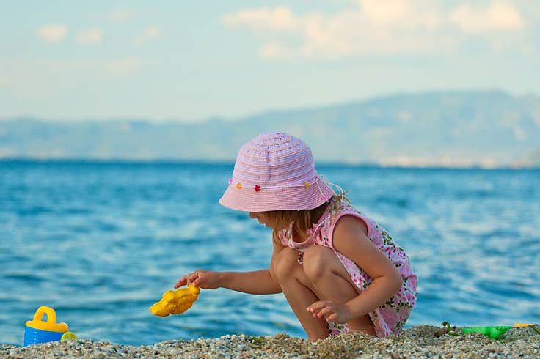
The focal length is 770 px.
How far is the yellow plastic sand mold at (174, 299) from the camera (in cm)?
390.0
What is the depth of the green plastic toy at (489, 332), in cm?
410.2
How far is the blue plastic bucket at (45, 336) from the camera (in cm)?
395.9
